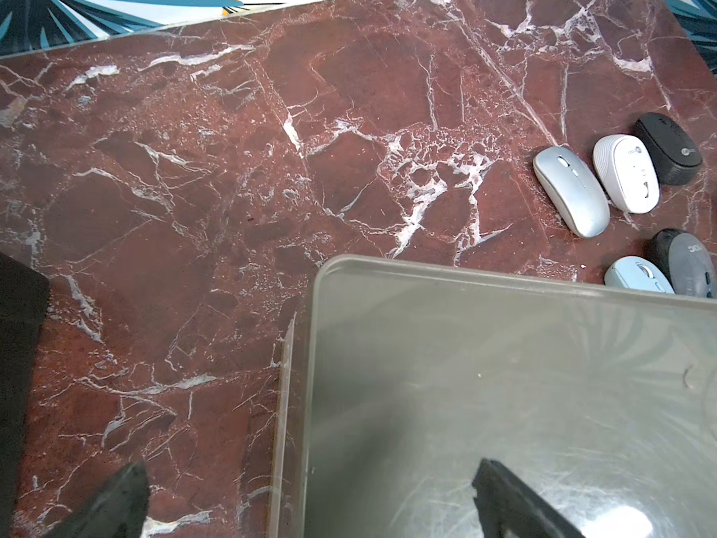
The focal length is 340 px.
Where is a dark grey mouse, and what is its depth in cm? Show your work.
Position in the image: (677, 252)
Opposite edges: (669, 280), (706, 250)
Span in the image = sqrt((706 - 669)^2 + (280 - 250)^2) = 48 px
Actual span: about 5.2 cm
Distance = focal length * actual span / span in the image = 340 * 5.2 / 48 = 36.8 cm
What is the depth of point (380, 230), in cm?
37.1
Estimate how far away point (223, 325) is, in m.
0.325
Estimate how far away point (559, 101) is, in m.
0.453
